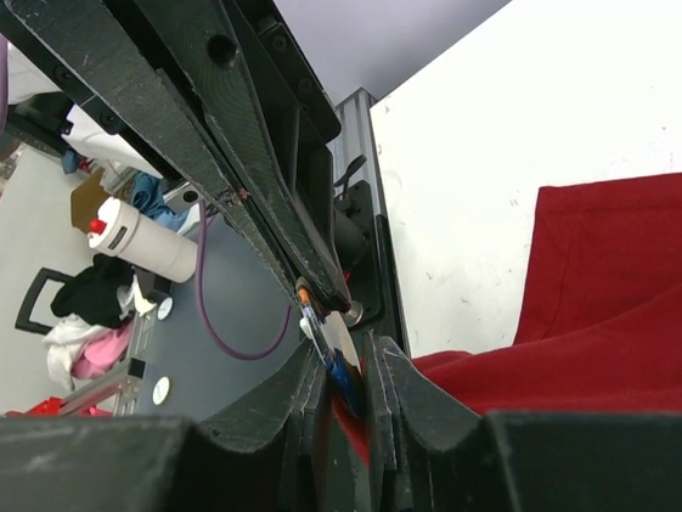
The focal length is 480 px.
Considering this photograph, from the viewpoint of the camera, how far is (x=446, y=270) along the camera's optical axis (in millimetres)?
463

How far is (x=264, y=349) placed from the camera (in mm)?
603

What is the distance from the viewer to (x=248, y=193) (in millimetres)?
140

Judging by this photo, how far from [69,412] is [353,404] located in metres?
0.950

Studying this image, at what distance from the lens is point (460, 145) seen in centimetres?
53.1

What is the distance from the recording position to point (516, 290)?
40.3 cm

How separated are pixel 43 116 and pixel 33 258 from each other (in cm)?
204.3

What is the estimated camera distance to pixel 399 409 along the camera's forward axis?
84mm

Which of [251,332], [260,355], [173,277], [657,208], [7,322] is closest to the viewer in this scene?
[657,208]

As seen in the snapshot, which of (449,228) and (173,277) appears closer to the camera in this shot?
(449,228)

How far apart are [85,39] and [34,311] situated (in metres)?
1.380

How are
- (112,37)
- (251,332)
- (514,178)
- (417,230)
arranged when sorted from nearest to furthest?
1. (112,37)
2. (514,178)
3. (417,230)
4. (251,332)

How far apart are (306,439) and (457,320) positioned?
374mm

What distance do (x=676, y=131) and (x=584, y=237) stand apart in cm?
10.8

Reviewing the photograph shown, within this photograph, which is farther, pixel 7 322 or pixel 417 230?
pixel 7 322

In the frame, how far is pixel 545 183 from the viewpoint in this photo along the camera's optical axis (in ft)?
1.415

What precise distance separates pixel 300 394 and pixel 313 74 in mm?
130

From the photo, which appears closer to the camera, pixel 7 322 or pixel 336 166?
pixel 336 166

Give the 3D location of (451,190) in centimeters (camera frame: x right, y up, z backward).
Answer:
(11.8, 7.0, -50.8)

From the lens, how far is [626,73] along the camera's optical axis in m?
0.425

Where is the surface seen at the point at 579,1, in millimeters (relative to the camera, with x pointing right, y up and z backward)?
(253, 270, -503)

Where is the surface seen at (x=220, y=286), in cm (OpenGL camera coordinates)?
(-18.9, -4.8, -75.5)

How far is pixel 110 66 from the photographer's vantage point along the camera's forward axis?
13.4cm
